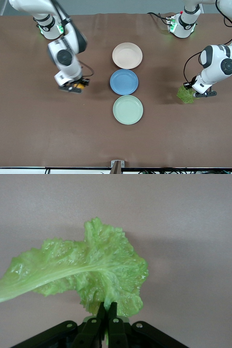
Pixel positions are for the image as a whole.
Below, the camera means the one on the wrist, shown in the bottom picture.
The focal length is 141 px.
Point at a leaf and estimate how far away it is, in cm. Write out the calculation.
Pixel: (87, 272)
Edges: (18, 255), (148, 272)
Span in the image = sqrt((148 - 18)**2 + (272 - 255)**2) = 131 px
True span ~ 13.2 cm
Depth = focal length * true span / span in the image = 141 * 13.2 / 131 = 14.2 cm
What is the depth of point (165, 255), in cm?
23.6
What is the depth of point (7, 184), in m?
0.198
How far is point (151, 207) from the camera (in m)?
0.218
